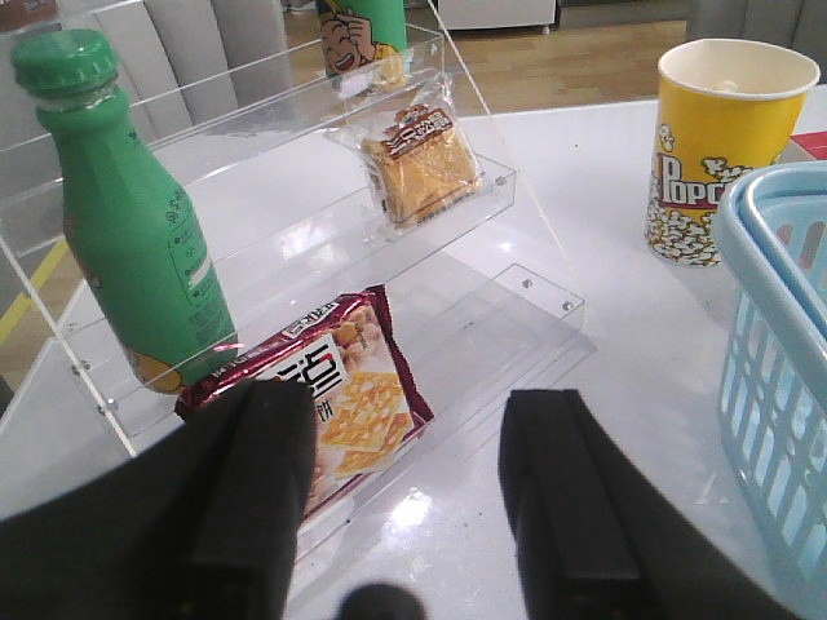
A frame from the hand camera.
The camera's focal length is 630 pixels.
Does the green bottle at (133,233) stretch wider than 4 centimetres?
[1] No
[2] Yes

2

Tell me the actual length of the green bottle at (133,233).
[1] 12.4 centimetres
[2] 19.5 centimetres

2

